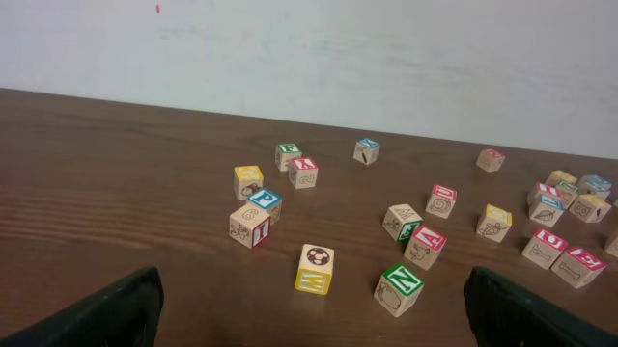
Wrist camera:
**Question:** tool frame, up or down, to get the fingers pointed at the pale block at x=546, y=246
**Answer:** In gripper coordinates, the vertical direction toward the pale block at x=546, y=246 is down.

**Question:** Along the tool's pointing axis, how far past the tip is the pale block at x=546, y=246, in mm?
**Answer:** The along-axis distance from the fingertips to the pale block at x=546, y=246 works out to 211 mm.

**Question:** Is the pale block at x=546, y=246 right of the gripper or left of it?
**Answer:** The pale block at x=546, y=246 lies to the gripper's right.

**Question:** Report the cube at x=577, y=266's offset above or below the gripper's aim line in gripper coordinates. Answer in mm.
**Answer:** For the arm to point straight at the cube at x=577, y=266, its up/down shift in the gripper's frame is 166 mm down.

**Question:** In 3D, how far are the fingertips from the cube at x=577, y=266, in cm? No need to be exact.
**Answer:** From the fingertips, the distance to the cube at x=577, y=266 comes to 38 cm.

